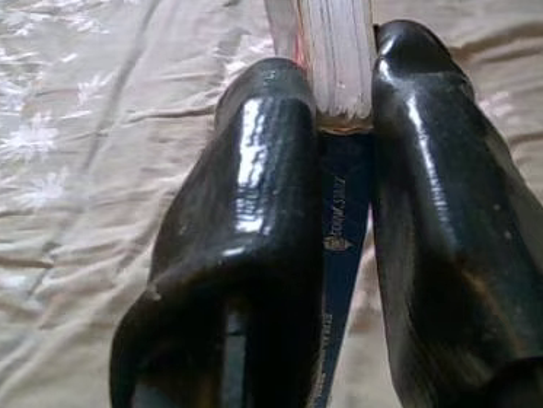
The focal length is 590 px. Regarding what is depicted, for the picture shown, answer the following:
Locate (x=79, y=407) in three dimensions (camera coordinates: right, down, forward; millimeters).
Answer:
(-148, 156, 480)

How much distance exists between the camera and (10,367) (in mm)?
516

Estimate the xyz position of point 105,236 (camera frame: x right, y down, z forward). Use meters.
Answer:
(-0.162, 0.031, 0.589)

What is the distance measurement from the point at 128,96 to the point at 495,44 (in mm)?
453

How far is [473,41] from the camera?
65.8cm

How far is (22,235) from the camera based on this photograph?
61.6 cm

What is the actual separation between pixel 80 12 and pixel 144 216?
0.465 metres

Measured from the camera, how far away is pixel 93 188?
2.097 feet

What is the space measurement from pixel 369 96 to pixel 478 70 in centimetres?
61.1

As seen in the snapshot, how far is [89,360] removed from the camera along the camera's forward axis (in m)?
0.503

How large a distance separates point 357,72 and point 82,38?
851 millimetres

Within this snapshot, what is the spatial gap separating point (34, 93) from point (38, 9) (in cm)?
22.8

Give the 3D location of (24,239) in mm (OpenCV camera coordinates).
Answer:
(-248, 35, 611)

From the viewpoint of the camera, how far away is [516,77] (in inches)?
24.08

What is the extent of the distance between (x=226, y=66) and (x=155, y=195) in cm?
21.5

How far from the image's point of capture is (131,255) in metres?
0.563

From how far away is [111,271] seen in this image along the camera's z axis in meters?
0.557

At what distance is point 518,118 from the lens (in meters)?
0.573
